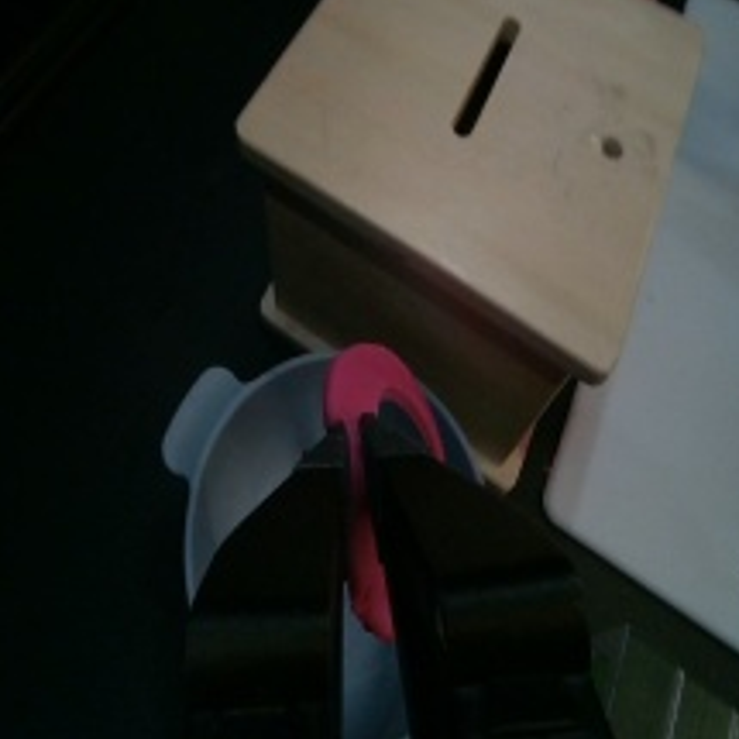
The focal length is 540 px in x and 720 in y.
**Determine whether the surface at x=314, y=723 is positioned farther from the camera than the surface at x=80, y=22. True or false?**
false

**Quick one: depth of the surface at x=221, y=252, in cm?**
about 37.8 cm

**From this vantage point, how far off is the surface at x=15, y=431, in cm?**
about 33.0 cm

**In this picture, how far from the camera is the surface at x=531, y=451, in cm?**
about 33.2 cm

**Give the depth of the surface at x=101, y=139 relative to the camera. Use cm.**
about 40.6 cm

**From the surface at x=80, y=22, how far is the surface at x=314, y=723, in cm?**
about 51.7 cm

**Distance of the surface at x=665, y=403 from the lens, in cm?**
about 34.5 cm

